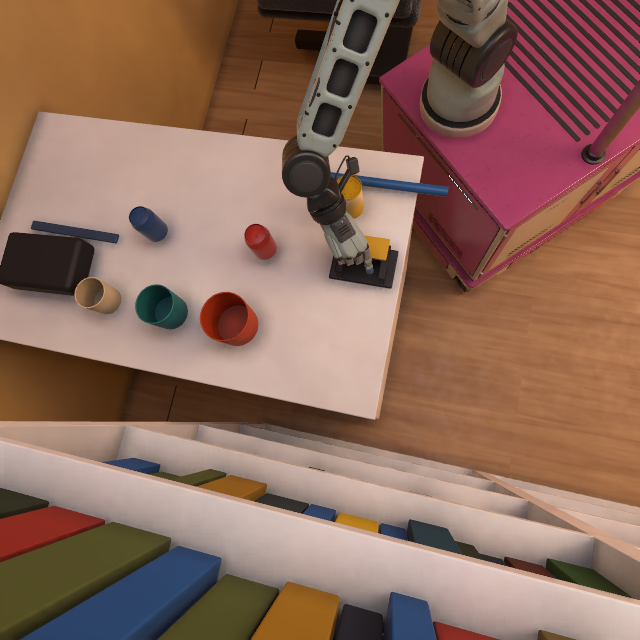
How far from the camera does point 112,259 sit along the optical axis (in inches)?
41.70

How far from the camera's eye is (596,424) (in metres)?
1.558

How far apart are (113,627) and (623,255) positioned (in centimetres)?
186.5

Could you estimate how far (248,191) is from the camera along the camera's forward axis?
41.30 inches

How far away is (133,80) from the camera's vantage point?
1.504m

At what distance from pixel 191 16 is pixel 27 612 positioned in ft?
6.589

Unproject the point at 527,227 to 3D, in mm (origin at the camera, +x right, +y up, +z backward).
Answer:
(530, 236, -1219)

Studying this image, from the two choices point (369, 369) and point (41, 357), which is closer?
point (369, 369)

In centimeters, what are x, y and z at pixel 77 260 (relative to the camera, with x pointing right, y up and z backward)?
(-51.3, 12.6, -101.0)

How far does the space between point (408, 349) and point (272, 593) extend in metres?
1.373

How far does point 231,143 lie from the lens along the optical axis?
1.080 metres

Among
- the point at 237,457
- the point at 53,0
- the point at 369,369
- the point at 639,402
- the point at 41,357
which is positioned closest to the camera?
the point at 237,457

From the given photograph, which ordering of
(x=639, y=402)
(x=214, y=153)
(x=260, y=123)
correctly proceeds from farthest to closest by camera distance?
(x=260, y=123) > (x=639, y=402) > (x=214, y=153)

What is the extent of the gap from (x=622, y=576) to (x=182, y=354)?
0.804m

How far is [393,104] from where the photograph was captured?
1.248 meters

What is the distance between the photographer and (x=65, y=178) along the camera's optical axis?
3.677ft

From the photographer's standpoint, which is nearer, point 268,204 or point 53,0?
point 268,204

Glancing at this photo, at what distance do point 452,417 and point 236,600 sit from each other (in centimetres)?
138.6

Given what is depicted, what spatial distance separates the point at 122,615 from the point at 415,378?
4.820ft

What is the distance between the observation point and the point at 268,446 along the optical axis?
103.4cm

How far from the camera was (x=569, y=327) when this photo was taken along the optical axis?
64.27 inches

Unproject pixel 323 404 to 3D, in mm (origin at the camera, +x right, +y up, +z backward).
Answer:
(7, -165, -930)
